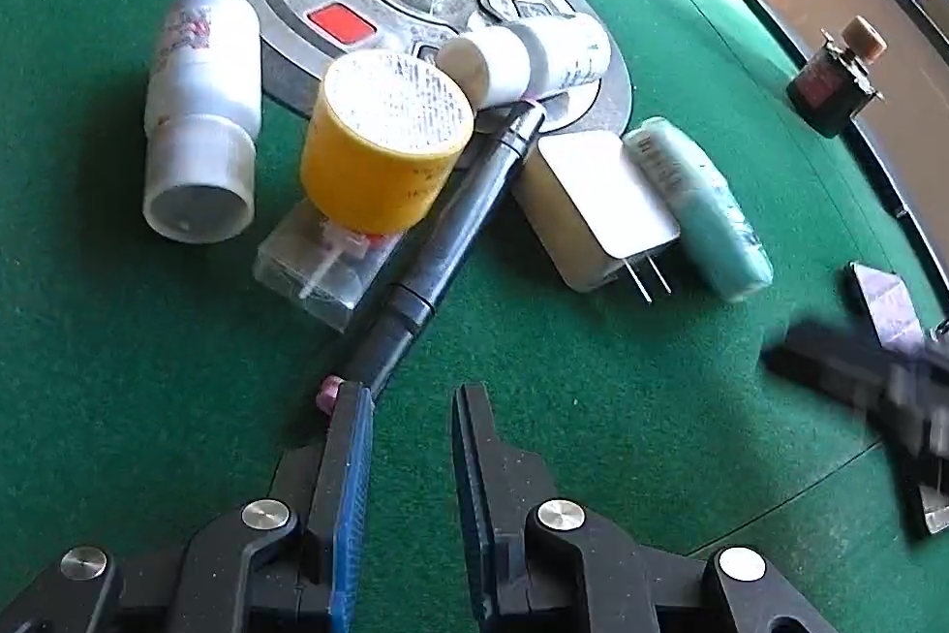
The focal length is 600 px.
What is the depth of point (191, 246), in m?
0.159
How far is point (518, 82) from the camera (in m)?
0.211
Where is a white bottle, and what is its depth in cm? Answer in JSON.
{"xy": [204, 81], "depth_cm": 14.9}
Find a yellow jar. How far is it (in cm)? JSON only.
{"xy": [387, 134], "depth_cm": 13.9}
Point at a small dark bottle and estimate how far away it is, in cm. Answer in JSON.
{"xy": [829, 90], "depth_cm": 35.3}
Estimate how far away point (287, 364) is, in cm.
15.0
